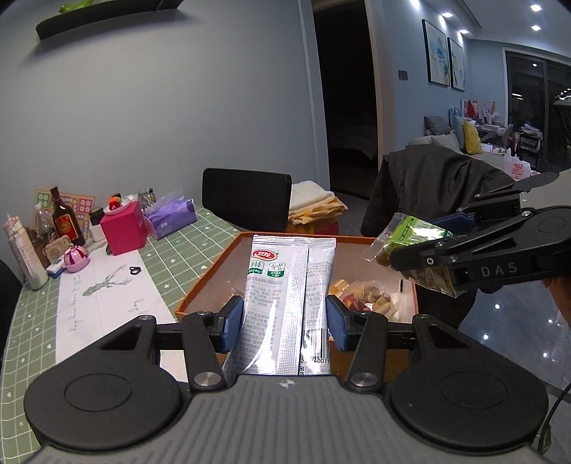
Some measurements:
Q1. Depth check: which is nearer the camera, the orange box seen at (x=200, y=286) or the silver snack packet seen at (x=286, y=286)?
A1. the silver snack packet

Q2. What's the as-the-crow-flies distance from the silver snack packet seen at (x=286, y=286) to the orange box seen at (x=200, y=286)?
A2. 24.3cm

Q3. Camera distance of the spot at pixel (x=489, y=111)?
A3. 331.3cm

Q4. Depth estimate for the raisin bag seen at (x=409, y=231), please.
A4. 19.3cm

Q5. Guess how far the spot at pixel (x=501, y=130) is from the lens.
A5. 290.7cm

